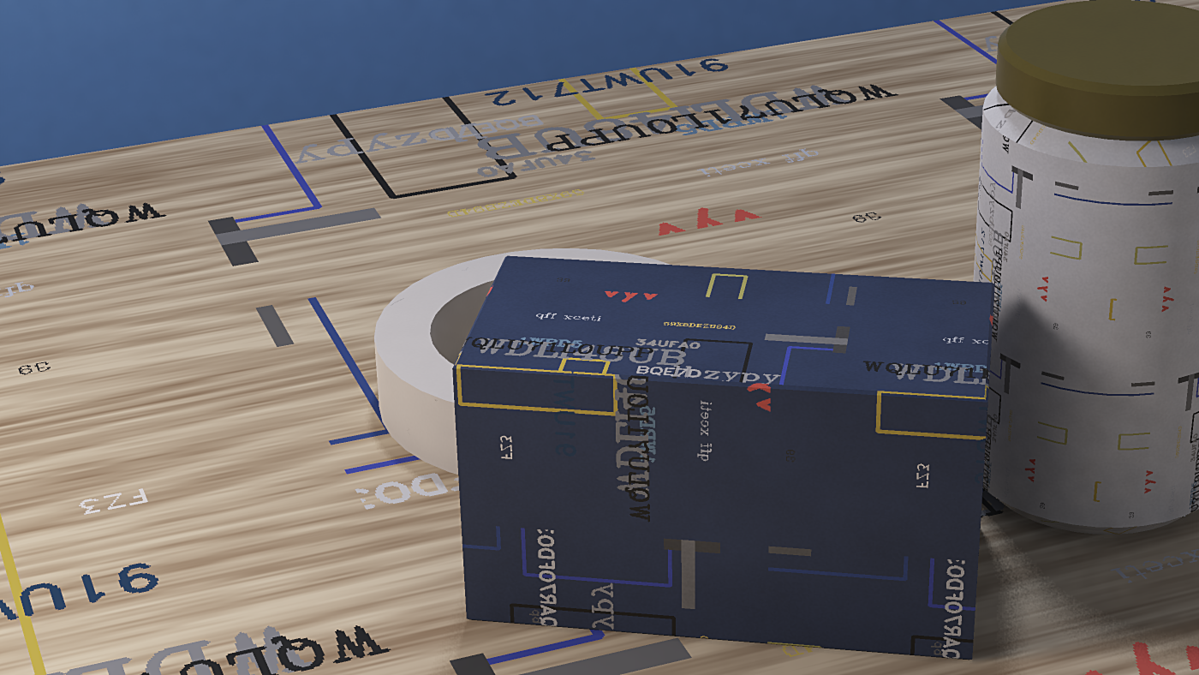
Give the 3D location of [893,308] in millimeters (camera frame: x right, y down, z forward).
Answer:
(76, -7, 625)

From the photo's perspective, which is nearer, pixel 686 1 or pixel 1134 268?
pixel 1134 268

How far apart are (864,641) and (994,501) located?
8.5cm

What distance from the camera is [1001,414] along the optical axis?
2.175ft

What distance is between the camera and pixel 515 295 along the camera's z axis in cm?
63.6

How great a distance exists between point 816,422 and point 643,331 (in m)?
0.05

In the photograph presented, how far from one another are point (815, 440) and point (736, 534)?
0.04 m

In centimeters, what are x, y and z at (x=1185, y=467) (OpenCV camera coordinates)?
(15.9, 3.5, 65.7)

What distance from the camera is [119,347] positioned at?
781 millimetres

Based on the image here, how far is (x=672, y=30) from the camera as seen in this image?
3.603ft

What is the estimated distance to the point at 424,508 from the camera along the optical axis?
0.69 metres

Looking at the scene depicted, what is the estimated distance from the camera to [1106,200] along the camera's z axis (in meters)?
0.62

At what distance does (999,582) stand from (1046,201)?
0.340ft

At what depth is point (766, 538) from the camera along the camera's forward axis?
2.001ft

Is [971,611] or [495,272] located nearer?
[971,611]

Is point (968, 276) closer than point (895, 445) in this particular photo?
No

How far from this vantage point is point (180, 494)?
69.8cm

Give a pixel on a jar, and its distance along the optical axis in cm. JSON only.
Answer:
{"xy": [1093, 265], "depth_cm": 62.6}
